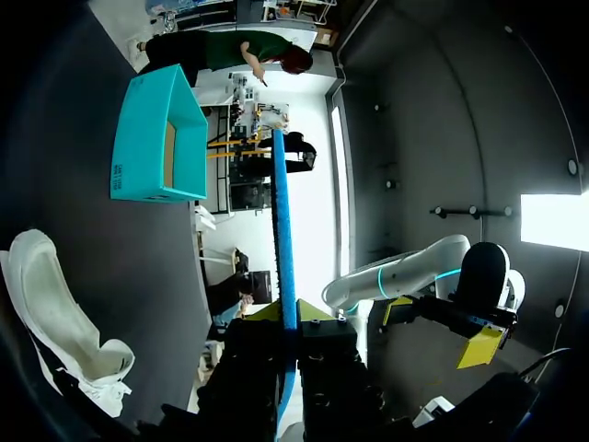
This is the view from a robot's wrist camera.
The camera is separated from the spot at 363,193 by 121.6 inches.
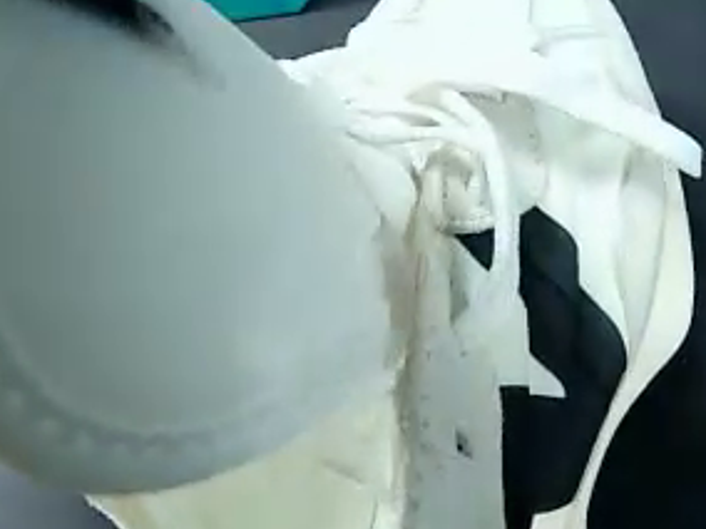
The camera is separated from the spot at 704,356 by 6.2 inches.
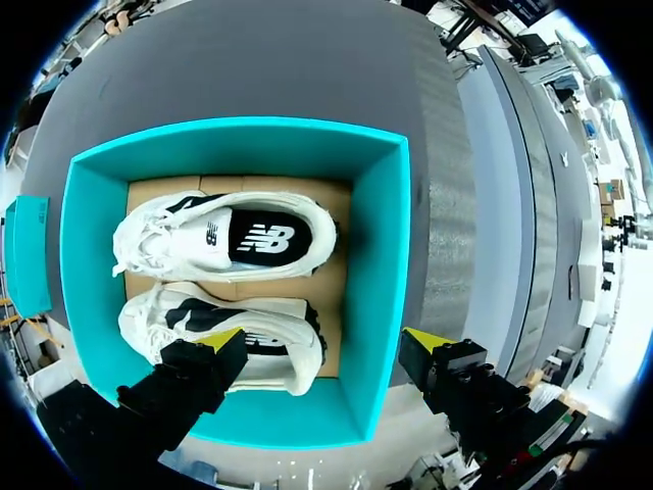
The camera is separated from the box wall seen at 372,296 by 7.6 inches.
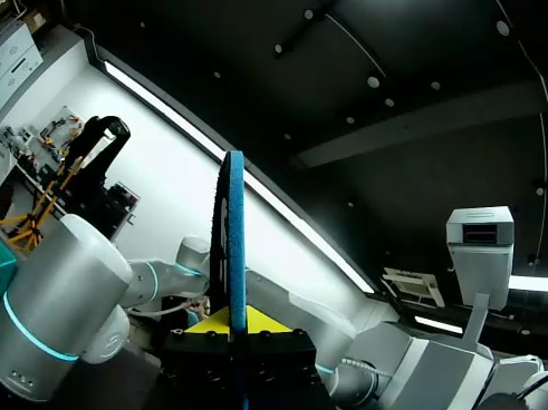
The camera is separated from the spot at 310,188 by 140.4 inches.
